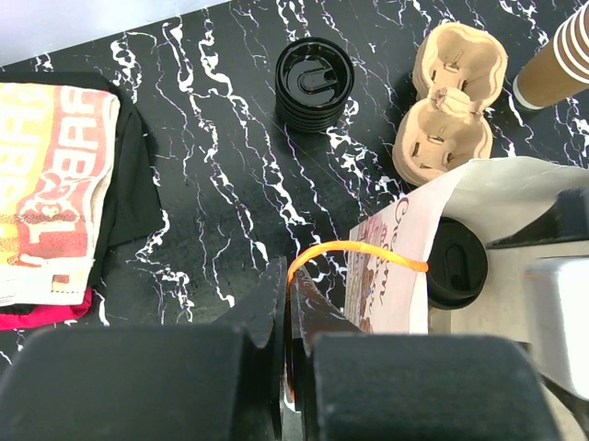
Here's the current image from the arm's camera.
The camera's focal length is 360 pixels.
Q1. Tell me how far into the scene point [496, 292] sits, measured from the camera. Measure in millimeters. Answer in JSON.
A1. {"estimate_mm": 324}

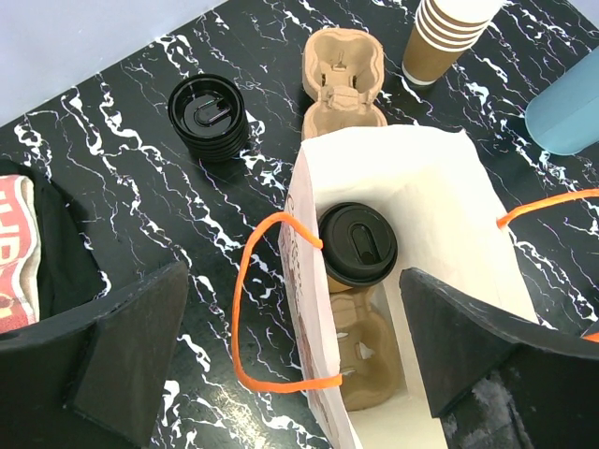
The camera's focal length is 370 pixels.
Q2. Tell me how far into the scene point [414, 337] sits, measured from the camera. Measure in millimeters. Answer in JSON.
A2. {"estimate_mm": 134}

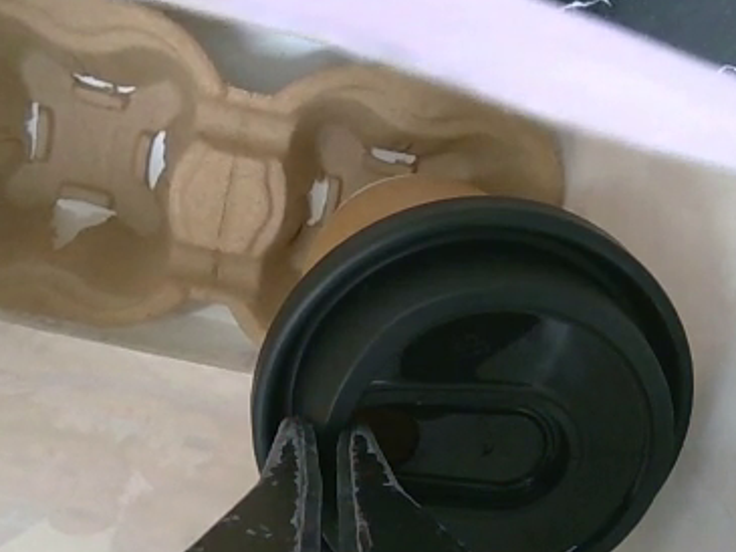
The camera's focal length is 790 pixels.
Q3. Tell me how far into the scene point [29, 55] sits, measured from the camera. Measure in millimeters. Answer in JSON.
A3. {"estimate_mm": 272}

